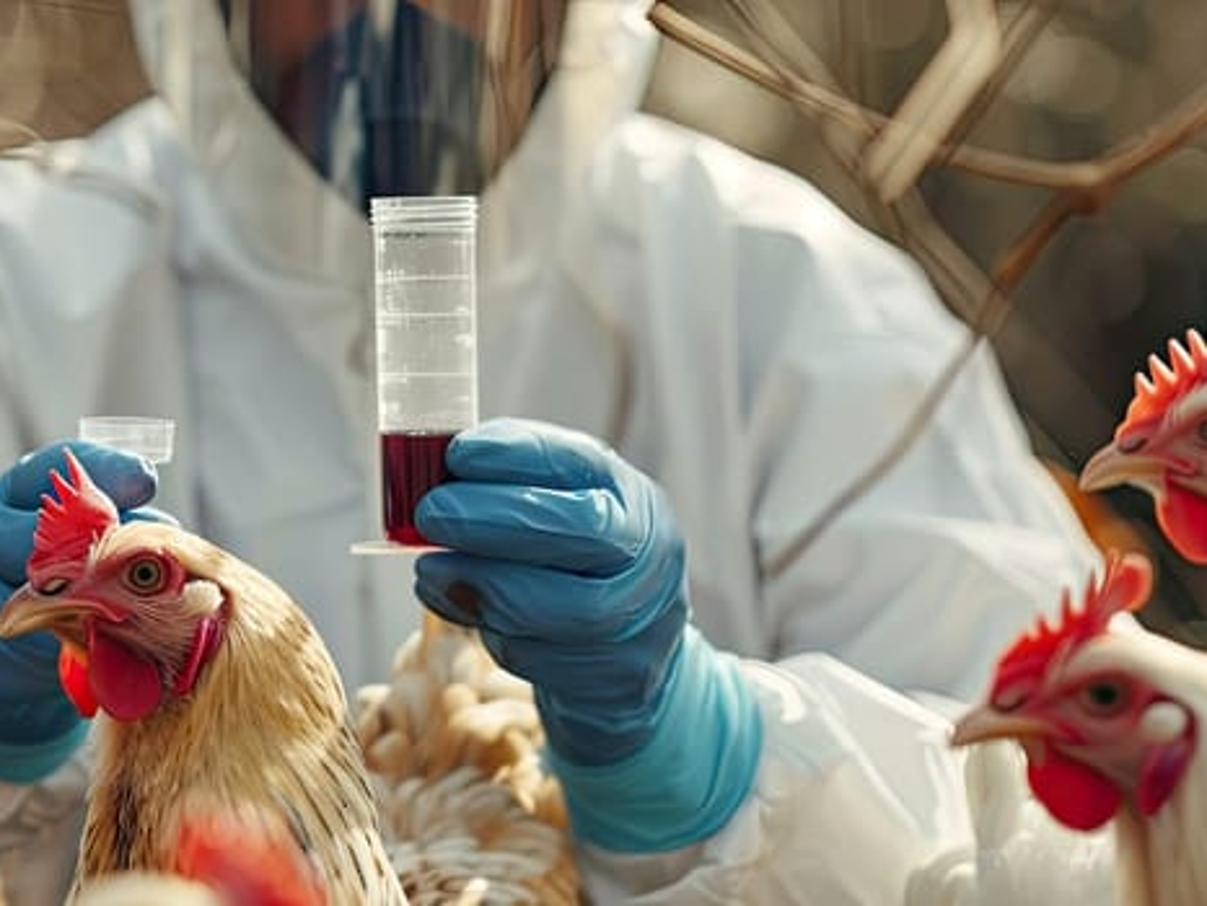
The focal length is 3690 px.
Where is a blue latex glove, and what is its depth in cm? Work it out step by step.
Pixel: (591, 627)
Edges: (483, 425), (710, 834)
Apparent size = √((710 − 483)² + (834 − 425)²) = 468 px
Real size ≈ 15.1 cm
Depth = focal length × real size ÷ apparent size = 3690 × 15.1 ÷ 468 = 119.1 cm
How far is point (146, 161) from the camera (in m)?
1.579
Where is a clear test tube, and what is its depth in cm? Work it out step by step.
Pixel: (420, 348)
Edges: (407, 550), (431, 198)
Apparent size = √((431 − 407)² + (550 − 198)²) = 353 px
Real size ≈ 11.3 cm
Depth = focal length × real size ÷ apparent size = 3690 × 11.3 ÷ 353 = 118.1 cm
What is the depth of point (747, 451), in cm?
144.9
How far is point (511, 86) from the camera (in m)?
1.410
